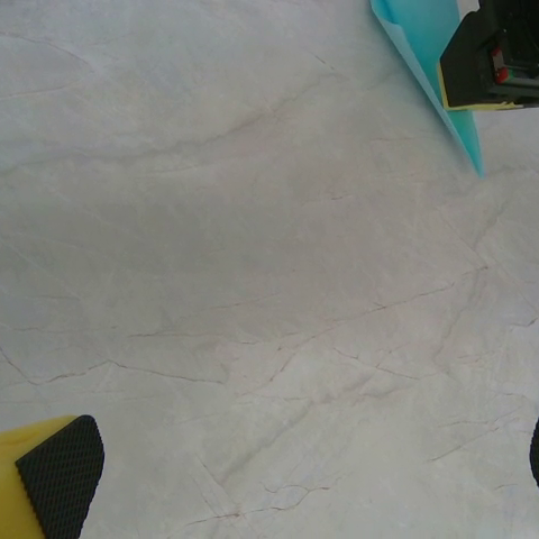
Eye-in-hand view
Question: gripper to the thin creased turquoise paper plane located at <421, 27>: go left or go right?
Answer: right

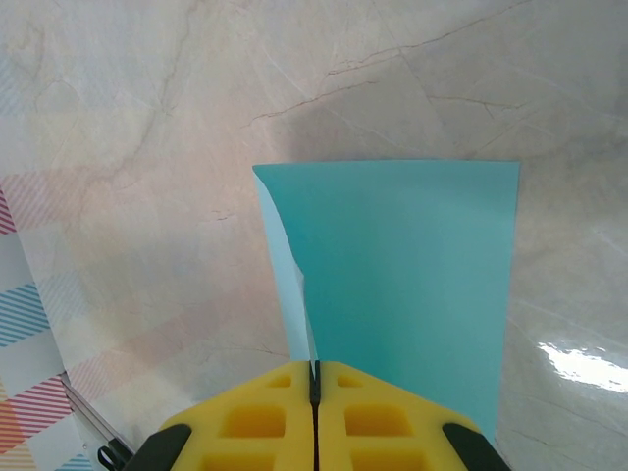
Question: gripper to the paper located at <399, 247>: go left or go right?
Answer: right

